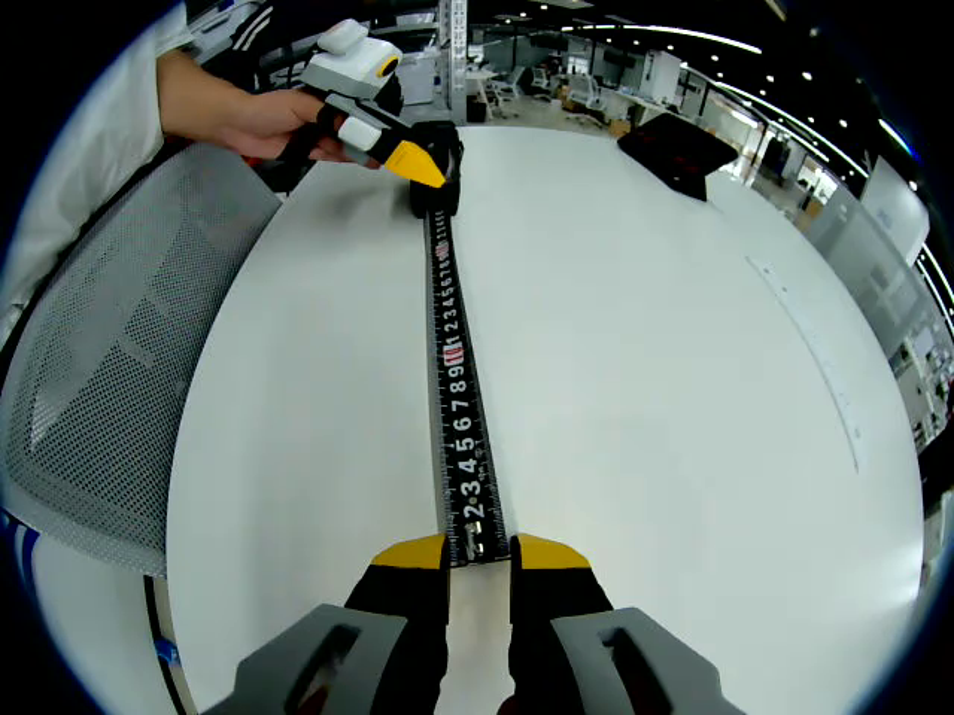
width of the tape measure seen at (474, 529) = 2.3 cm
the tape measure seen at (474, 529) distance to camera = 11.8 cm
